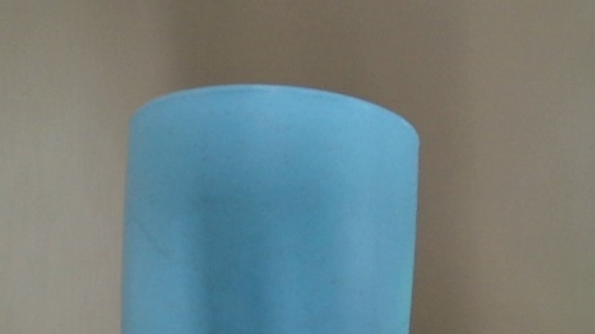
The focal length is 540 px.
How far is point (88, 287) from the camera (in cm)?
37.5
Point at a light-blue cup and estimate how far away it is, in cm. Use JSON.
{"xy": [271, 222], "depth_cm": 10.6}
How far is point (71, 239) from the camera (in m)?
0.371
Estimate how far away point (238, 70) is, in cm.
39.3
